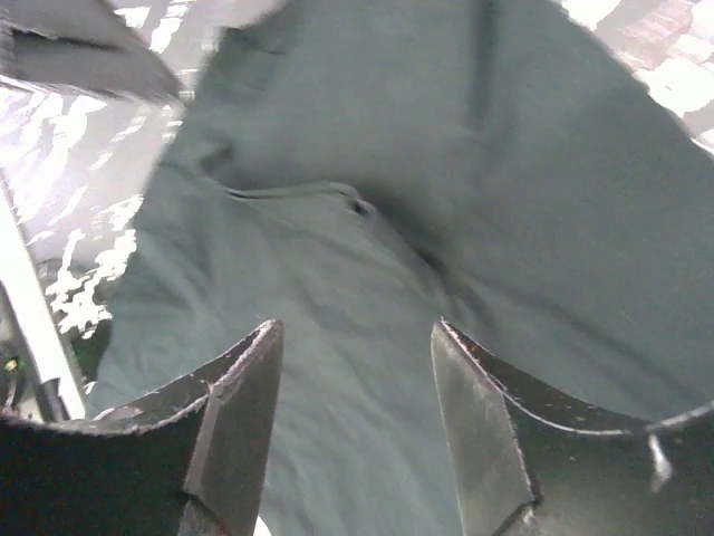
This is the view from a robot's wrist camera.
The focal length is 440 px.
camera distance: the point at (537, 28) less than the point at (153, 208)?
Yes.
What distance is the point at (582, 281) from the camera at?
Around 0.222 m.
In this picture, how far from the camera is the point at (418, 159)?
Around 0.259 m.
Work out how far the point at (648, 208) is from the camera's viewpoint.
Around 0.210 m.
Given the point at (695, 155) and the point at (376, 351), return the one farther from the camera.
The point at (376, 351).
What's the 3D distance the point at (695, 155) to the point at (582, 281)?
Around 0.077 m.
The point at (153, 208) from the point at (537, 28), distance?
Around 0.298 m.
